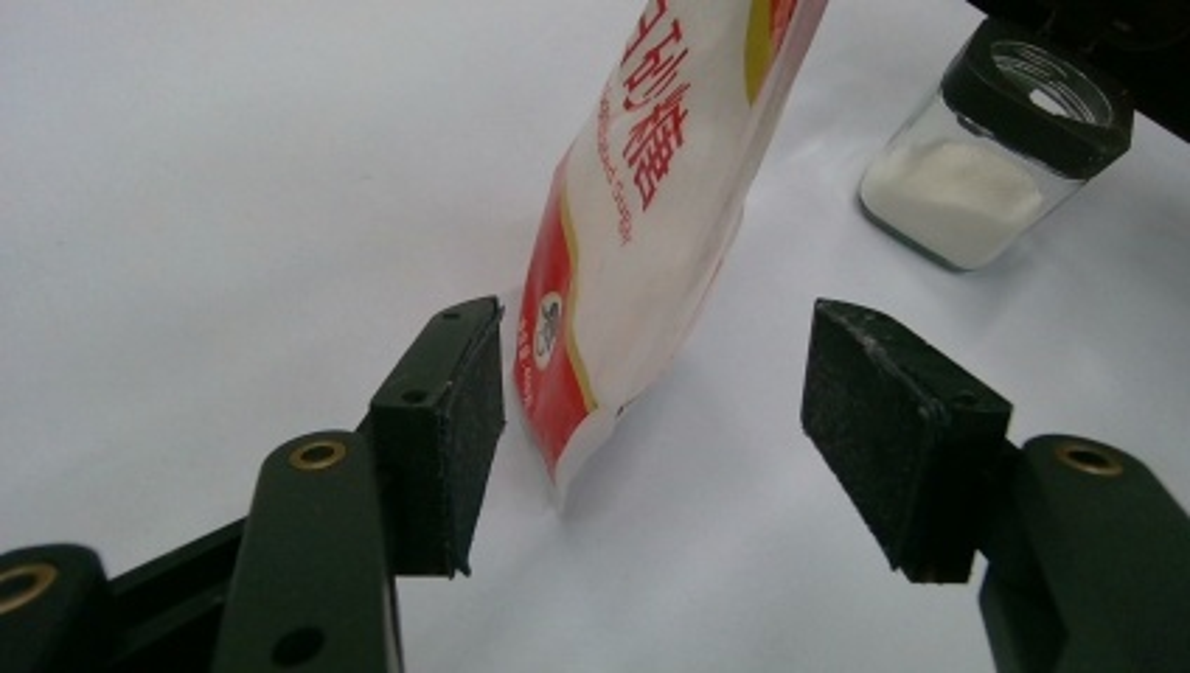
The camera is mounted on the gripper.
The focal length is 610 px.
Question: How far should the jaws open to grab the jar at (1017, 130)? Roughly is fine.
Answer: Around 7 centimeters across.

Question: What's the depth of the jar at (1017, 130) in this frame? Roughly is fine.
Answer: Approximately 24 centimeters.

